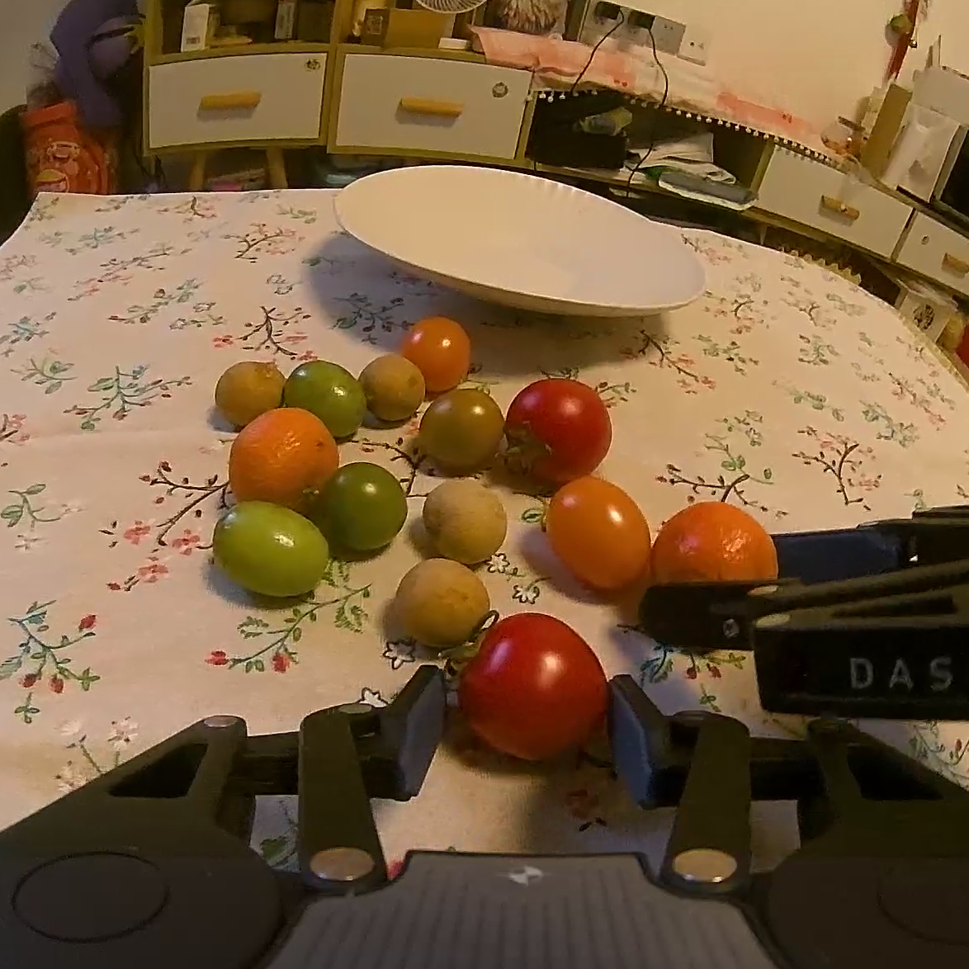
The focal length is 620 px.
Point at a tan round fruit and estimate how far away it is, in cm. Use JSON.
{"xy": [442, 603], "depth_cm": 16.1}
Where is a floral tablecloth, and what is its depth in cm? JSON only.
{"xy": [90, 442], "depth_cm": 19.5}
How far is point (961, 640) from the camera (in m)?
0.080
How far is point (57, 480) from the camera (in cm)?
18.0
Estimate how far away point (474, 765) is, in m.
0.152
